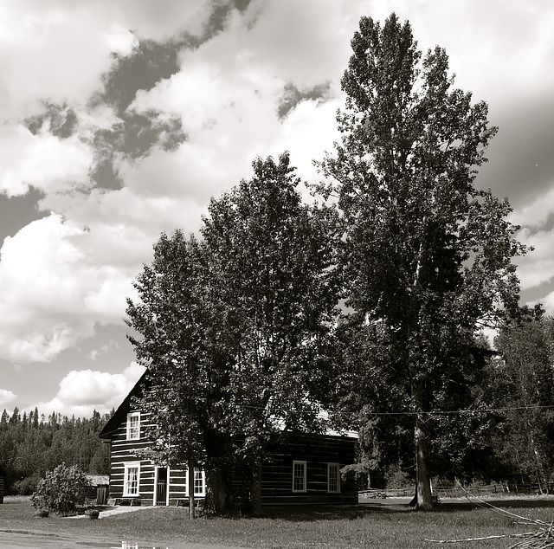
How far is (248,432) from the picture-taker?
80.4ft

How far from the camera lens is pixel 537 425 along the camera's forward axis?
5203 centimetres

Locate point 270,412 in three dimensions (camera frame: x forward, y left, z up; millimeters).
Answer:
(24875, 285, -6059)

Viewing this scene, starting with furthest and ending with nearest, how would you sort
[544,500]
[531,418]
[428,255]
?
[531,418] > [544,500] > [428,255]

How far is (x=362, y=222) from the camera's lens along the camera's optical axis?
2953cm

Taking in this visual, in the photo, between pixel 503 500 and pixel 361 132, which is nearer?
pixel 361 132

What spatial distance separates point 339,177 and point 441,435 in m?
14.7

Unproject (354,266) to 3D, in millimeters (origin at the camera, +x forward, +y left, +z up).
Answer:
(29688, -4058, 431)

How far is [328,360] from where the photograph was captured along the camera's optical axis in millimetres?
26203

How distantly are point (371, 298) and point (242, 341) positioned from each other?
816 centimetres

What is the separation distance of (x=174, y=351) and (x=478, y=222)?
54.8ft

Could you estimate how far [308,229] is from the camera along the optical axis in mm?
27516

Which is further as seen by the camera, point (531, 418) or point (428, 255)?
point (531, 418)

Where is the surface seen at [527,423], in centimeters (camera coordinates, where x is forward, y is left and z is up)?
(5253, -2323, -1384)

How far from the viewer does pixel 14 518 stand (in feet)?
93.3

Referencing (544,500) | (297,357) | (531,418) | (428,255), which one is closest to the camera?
(297,357)

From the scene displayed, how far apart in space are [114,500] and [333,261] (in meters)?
22.3

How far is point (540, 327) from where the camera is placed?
57250 millimetres

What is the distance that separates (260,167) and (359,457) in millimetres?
21542

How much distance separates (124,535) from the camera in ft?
67.6

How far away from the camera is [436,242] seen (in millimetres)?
30203

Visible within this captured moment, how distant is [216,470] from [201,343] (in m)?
5.97
